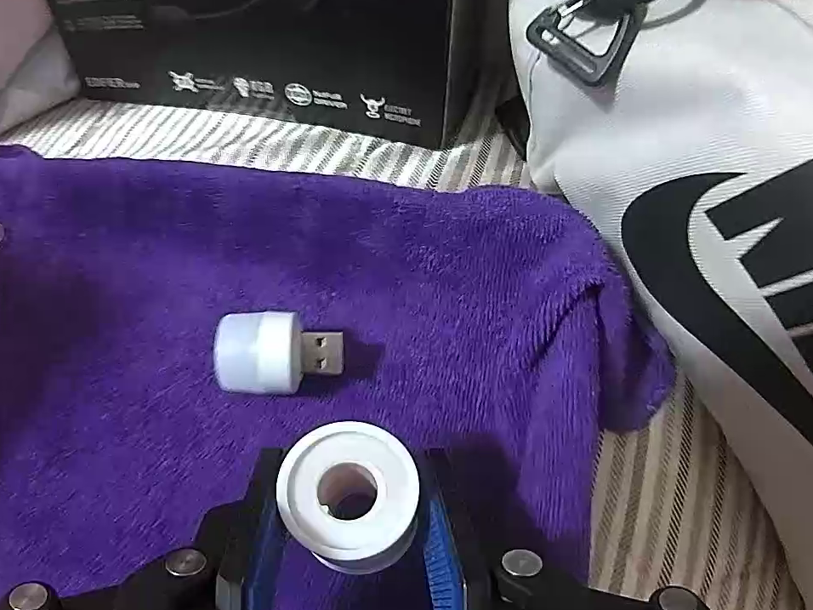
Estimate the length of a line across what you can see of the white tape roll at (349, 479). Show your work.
Real size ≈ 2.7 cm
Opposite edges: (277, 498), (418, 498)
Size in the image = 418 − 277 = 141 px
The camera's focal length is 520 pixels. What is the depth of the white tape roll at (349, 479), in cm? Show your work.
Depth = focal length × real size / size in the image = 520 × 2.7 / 141 = 10.0 cm
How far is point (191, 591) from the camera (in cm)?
6.9
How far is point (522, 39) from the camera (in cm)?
15.5
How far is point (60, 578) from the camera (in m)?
0.125
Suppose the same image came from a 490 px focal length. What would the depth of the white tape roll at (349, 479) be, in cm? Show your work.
Depth = focal length × real size / size in the image = 490 × 2.7 / 141 = 9.4 cm
